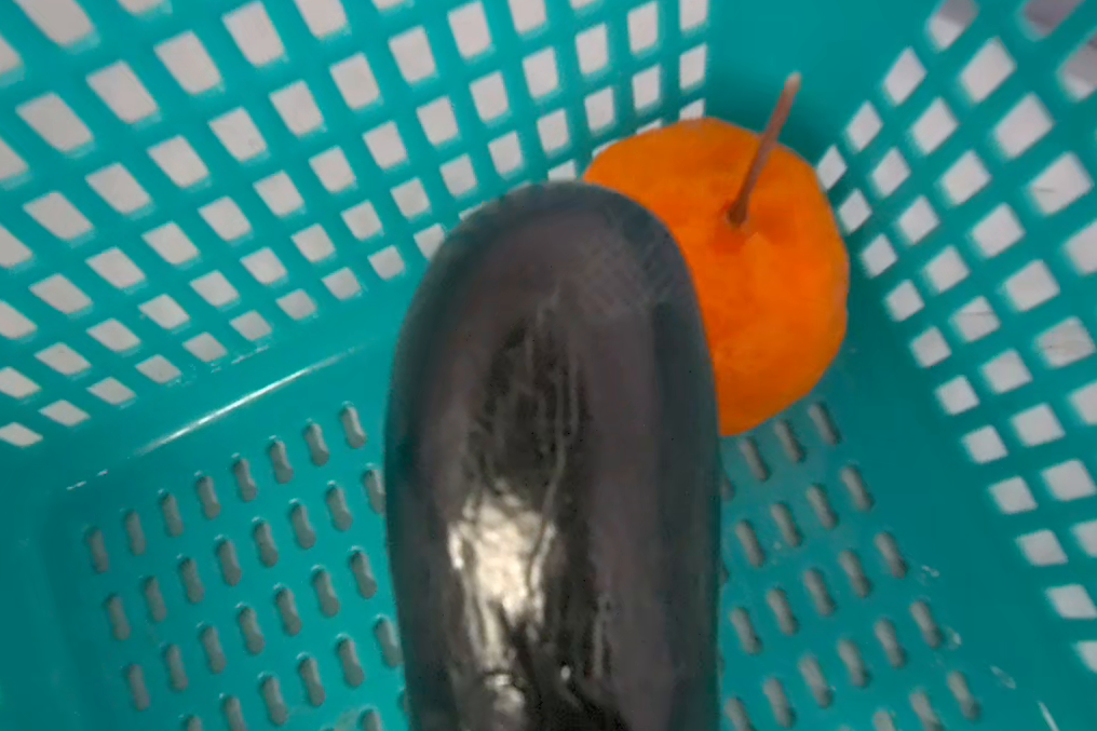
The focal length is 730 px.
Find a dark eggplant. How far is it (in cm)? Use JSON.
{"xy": [535, 474], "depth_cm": 7.6}
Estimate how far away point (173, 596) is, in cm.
16.3
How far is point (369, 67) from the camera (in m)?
0.12
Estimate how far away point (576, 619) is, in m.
0.07
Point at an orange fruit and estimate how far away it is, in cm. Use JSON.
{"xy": [771, 285], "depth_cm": 13.0}
